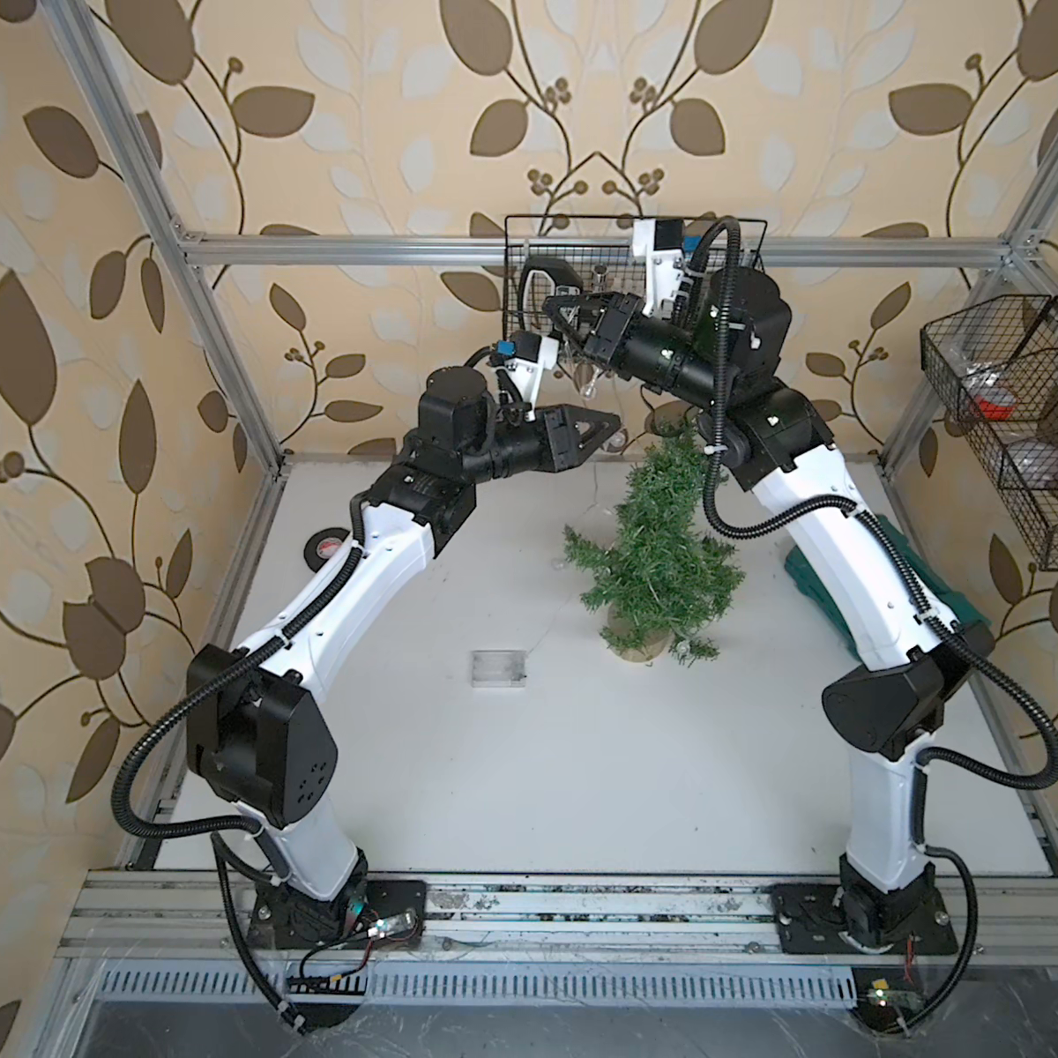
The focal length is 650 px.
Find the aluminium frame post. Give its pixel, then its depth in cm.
(170, 242), 92.1 cm
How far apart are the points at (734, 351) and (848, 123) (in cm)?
52.5
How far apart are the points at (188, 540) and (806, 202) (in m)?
1.038
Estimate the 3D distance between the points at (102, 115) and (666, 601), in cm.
90.9
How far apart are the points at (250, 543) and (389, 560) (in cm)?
75.2
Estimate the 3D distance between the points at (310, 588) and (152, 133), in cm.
72.2
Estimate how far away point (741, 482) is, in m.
0.557
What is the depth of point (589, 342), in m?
0.582
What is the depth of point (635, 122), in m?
0.824
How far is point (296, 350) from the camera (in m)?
1.092
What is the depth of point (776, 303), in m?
0.511
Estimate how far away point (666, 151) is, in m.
0.844
